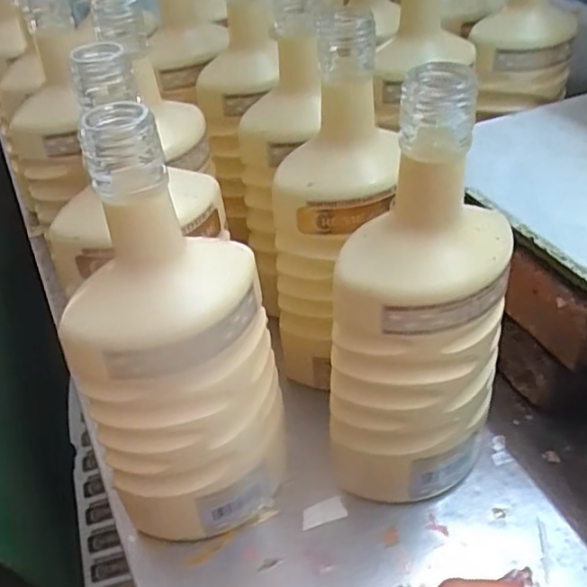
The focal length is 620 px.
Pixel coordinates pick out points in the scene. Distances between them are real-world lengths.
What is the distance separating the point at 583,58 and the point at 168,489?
0.509 m

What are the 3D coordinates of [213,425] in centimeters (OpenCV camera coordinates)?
(-4.1, 6.8, 31.8)

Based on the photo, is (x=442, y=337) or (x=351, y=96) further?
(x=351, y=96)

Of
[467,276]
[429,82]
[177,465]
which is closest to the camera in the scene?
[429,82]

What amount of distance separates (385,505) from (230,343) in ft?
0.541

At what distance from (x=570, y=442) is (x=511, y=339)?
0.254 ft

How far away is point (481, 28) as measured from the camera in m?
0.506

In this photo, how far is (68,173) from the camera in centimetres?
45.3

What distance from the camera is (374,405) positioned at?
333 millimetres

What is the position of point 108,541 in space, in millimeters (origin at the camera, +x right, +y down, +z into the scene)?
(-125, 168, 418)

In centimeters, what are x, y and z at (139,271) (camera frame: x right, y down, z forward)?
(-6.9, -1.0, 27.7)

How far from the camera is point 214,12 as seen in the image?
0.577 metres

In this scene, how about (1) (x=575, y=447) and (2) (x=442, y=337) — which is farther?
(1) (x=575, y=447)

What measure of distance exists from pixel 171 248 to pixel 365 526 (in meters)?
0.216

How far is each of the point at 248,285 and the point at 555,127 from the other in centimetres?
33.6

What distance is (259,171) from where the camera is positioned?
433 mm

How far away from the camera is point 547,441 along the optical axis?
16.26 inches

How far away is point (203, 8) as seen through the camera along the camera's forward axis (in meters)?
0.564

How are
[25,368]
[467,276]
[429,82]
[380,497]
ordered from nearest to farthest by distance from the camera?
1. [429,82]
2. [467,276]
3. [380,497]
4. [25,368]

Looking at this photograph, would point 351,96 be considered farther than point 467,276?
Yes

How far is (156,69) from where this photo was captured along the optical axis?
1.640 feet

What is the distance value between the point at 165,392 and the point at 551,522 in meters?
0.250

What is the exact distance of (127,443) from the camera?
0.318 metres
